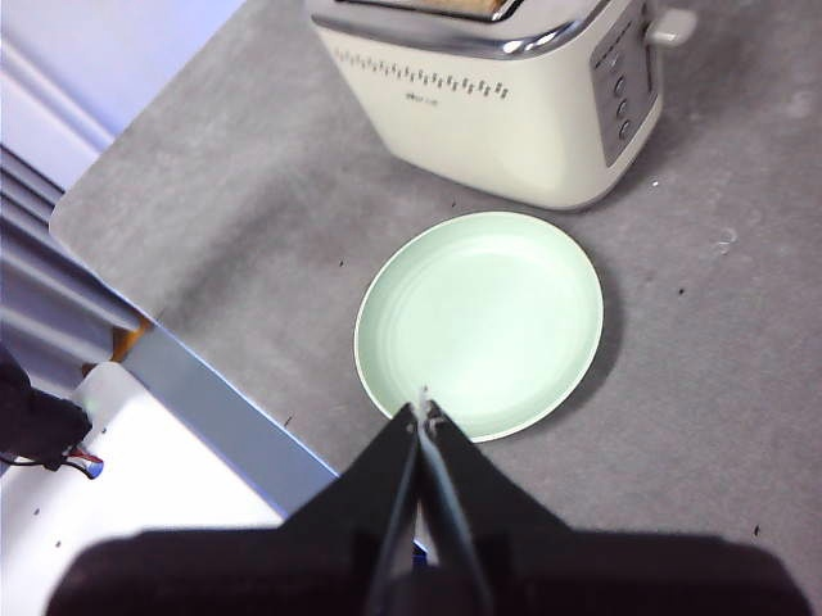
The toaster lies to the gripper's right.
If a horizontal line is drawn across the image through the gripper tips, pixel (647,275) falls above it.
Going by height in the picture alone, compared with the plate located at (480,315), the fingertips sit lower.
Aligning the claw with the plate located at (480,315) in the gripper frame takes 49 millimetres right and 103 millimetres down.
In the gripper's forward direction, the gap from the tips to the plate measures 318 millimetres.
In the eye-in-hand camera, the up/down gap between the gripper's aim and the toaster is 60 millimetres up.
